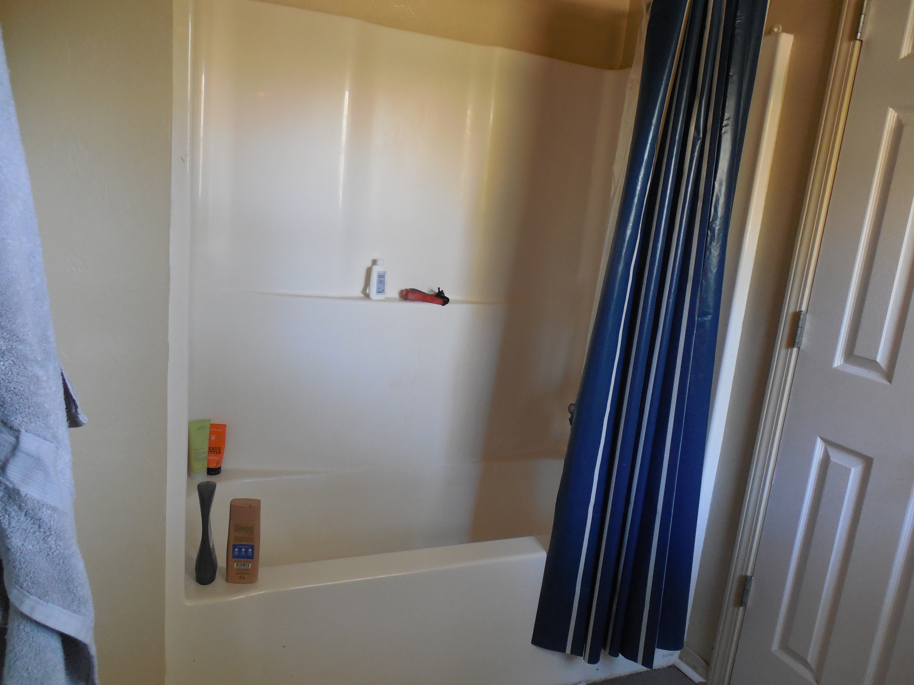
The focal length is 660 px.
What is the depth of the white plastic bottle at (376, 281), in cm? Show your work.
Edges: (378, 258), (376, 299)
Real span ≈ 13.1 cm
Apparent span = sqrt((378 - 376)^2 + (299 - 258)^2) = 41 px
Distance = focal length * real span / apparent span = 660 * 13.1 / 41 = 210.9 cm
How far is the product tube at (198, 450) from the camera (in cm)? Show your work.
Edges: (199, 420), (199, 474)
Real span ≈ 16.9 cm
Apparent span = 474 - 420 = 54 px
Distance = focal length * real span / apparent span = 660 * 16.9 / 54 = 206.6 cm
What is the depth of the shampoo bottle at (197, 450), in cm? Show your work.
Edges: (199, 420), (198, 474)
Real span ≈ 17.0 cm
Apparent span = sqrt((199 - 198)^2 + (474 - 420)^2) = 54 px
Distance = focal length * real span / apparent span = 660 * 17.0 / 54 = 207.8 cm
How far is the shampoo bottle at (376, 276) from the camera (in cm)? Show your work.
Edges: (378, 258), (376, 299)
Real span ≈ 13.2 cm
Apparent span = sqrt((378 - 376)^2 + (299 - 258)^2) = 41 px
Distance = focal length * real span / apparent span = 660 * 13.2 / 41 = 212.5 cm
